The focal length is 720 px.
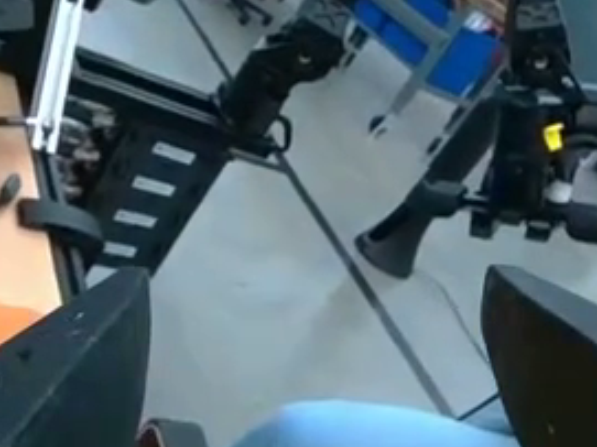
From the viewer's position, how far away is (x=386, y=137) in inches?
164.39

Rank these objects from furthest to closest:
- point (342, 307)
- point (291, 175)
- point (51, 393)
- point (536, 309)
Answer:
point (291, 175), point (342, 307), point (536, 309), point (51, 393)

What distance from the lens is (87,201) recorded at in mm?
682

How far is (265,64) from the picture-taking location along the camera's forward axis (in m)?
0.696

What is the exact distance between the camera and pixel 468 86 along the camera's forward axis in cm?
422.3

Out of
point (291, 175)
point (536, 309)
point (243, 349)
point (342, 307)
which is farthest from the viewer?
point (291, 175)

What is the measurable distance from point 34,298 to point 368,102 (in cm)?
431.5

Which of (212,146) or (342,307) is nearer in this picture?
(212,146)

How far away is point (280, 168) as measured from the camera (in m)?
2.999

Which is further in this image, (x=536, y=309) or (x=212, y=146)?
(x=212, y=146)

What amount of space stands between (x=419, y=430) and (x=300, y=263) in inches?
62.26

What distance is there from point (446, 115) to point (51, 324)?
4.612 meters

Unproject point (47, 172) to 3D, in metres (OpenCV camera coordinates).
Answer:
(-0.185, -0.037, 0.510)

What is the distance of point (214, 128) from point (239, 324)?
1334 mm

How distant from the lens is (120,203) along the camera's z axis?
0.696 meters

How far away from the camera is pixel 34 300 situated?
0.401 m

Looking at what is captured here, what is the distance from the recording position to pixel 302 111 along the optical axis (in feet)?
12.390

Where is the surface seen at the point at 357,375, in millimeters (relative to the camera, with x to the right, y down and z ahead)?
(166, 437, 2109)

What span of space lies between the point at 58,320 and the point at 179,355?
5.619 feet

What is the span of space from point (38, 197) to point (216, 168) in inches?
10.60

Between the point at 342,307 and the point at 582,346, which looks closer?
the point at 582,346

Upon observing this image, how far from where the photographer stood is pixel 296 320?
215.8 centimetres

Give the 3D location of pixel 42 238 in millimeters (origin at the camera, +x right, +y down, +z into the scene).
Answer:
(-164, 10, 446)
